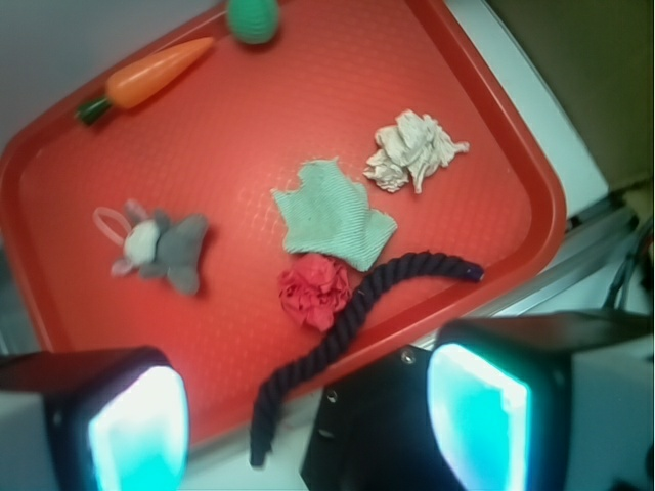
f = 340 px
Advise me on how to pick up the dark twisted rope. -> Grip the rope firmly near its middle and lift slowly, since it may bend and drag nearby items.
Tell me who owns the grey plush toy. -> I can't tell who owns the grey plush toy from a photo.
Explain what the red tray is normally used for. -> A tray like this is normally used for holding and carrying items.
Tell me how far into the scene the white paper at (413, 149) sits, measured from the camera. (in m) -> 0.222
